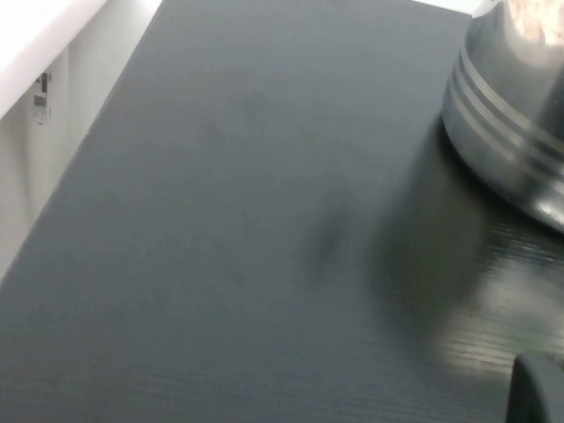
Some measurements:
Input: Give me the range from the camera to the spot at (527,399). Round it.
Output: 10 centimetres
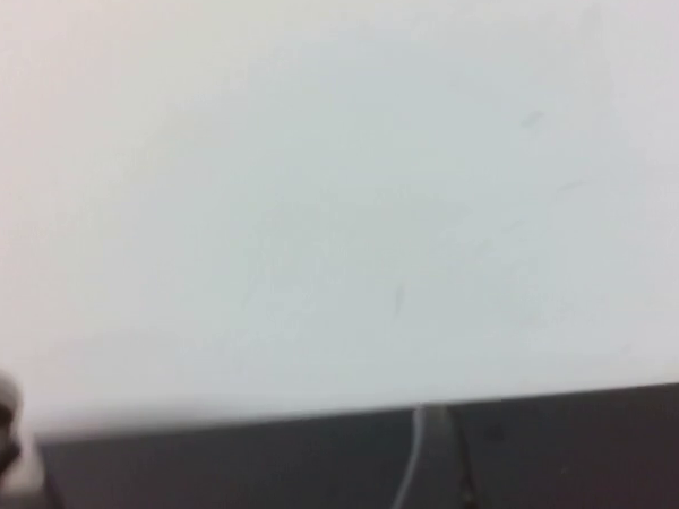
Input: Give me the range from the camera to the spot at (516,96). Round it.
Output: 42 centimetres
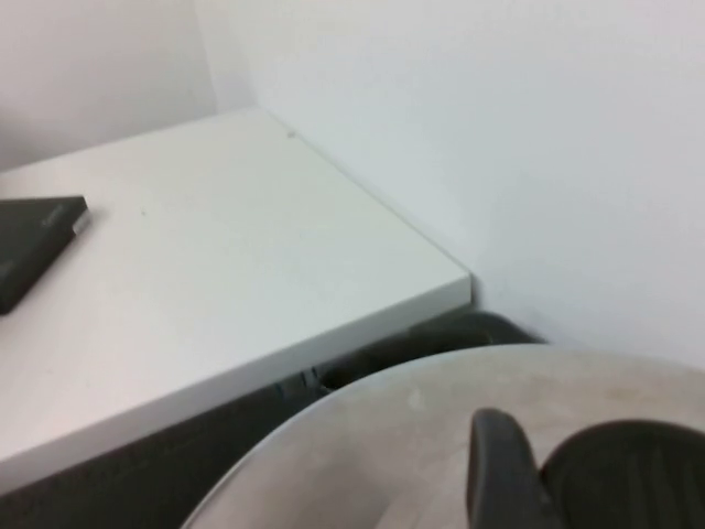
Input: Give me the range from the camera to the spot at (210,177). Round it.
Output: 71 centimetres
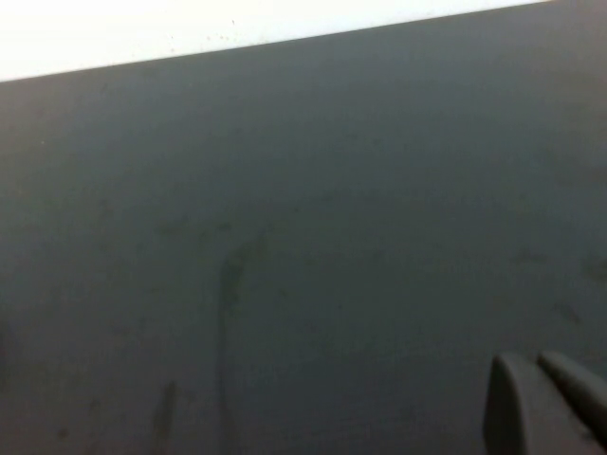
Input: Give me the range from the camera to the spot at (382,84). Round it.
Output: 44 centimetres
